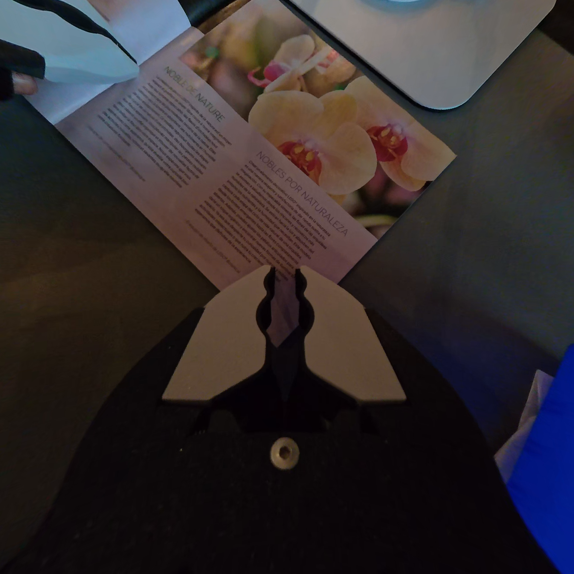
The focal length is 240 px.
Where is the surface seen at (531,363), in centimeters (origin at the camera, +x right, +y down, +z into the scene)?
(14.7, 4.6, 14.4)

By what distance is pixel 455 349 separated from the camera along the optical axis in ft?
0.469

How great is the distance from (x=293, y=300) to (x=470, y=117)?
179mm

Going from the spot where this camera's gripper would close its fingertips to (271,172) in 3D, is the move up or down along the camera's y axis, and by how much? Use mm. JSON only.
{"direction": "up", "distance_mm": 63}

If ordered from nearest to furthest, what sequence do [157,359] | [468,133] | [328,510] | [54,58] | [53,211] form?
[328,510]
[157,359]
[54,58]
[53,211]
[468,133]

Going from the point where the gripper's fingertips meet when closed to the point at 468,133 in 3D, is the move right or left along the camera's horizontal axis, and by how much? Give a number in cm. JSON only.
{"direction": "right", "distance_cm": 12.6}

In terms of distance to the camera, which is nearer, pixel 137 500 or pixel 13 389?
pixel 137 500

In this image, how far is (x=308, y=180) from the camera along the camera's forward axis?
15.4 cm

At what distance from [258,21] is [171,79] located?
2.99 inches

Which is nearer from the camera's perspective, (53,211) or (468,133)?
(53,211)

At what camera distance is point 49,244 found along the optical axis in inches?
5.49

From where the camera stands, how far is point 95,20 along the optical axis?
0.442 feet

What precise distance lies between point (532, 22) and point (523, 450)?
294mm

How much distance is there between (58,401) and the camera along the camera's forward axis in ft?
0.418

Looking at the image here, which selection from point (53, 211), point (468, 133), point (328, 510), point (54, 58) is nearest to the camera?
point (328, 510)

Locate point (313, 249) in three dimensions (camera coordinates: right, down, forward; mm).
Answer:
(16, -23, 148)

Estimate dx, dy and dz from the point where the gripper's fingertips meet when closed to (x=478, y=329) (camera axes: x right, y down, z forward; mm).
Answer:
(117, 36, 2)

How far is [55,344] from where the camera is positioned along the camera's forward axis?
0.432ft

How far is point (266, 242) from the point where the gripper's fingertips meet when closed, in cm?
2.0

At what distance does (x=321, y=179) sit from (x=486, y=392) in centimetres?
16.2

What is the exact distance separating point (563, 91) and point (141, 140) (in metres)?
0.299

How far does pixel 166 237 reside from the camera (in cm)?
14.4

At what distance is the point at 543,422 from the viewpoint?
122mm

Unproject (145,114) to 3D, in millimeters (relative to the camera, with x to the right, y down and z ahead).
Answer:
(-91, -111, 155)

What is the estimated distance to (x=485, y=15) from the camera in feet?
0.586

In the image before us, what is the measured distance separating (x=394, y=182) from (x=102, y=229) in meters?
0.184
